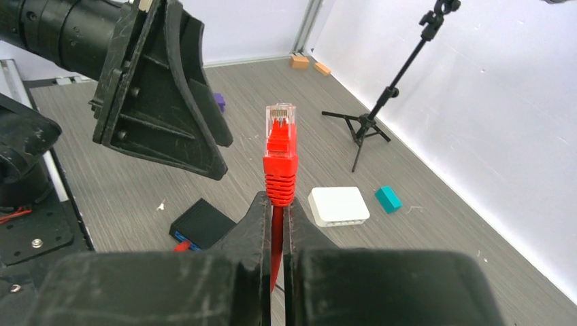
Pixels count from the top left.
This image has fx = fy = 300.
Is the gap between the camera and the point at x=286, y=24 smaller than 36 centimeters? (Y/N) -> N
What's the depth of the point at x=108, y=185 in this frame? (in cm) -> About 44.6 centimeters
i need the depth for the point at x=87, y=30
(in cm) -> About 19.6 centimeters
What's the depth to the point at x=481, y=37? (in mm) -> About 603 millimeters
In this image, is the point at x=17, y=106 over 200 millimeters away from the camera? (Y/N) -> Y
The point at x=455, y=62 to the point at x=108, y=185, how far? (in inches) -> About 28.8 inches
